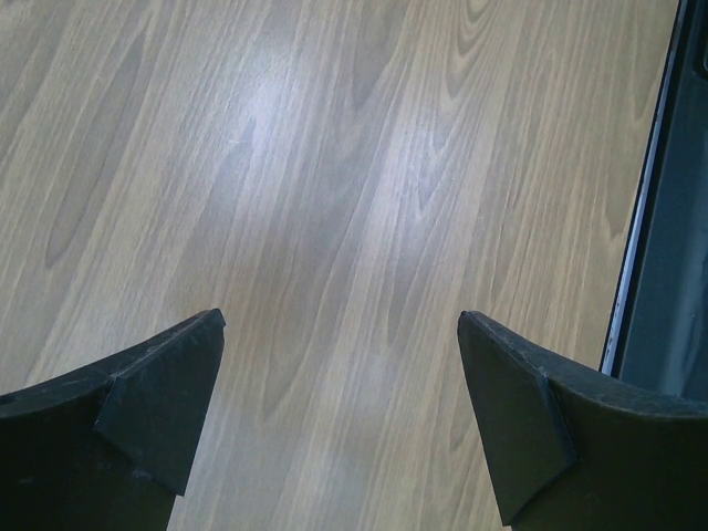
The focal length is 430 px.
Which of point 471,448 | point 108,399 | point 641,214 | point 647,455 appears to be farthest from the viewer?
point 641,214

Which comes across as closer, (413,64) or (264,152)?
(264,152)

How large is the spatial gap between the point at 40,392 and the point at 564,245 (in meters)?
0.350

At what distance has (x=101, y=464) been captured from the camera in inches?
3.17

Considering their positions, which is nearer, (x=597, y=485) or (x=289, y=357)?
(x=597, y=485)

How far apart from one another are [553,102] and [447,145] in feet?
0.346

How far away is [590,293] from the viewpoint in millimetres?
349

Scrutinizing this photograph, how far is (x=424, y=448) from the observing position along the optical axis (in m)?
0.305

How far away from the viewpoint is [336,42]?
11.95 inches

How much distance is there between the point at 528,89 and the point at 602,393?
32.9 cm

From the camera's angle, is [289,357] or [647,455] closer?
[647,455]

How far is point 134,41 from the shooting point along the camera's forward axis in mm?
269

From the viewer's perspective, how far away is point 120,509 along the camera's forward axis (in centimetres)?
8.7

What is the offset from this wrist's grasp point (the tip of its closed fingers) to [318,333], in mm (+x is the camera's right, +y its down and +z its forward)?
(-20, 25, 140)

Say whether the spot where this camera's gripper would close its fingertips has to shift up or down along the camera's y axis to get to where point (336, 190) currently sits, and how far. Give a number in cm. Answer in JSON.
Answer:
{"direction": "up", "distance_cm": 7.2}

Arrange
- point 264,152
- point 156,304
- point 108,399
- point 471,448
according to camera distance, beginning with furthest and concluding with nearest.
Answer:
1. point 471,448
2. point 264,152
3. point 156,304
4. point 108,399

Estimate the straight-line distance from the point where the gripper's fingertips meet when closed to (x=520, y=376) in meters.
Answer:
0.068

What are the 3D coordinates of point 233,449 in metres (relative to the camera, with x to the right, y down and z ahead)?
(-0.078, 0.112, 0.272)

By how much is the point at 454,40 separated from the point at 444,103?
52 mm

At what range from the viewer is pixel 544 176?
0.343 metres

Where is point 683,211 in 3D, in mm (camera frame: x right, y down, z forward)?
(287, -53, 377)

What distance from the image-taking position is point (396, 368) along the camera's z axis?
30.3 centimetres

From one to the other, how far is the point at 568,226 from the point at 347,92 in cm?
20.2

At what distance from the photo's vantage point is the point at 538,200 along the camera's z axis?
34.0 cm

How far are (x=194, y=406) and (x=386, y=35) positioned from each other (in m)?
0.292

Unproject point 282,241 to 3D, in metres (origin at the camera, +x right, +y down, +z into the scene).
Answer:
(-0.049, -0.020, 0.287)

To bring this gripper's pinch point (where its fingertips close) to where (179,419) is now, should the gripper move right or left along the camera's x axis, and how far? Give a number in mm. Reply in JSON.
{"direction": "left", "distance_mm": 42}
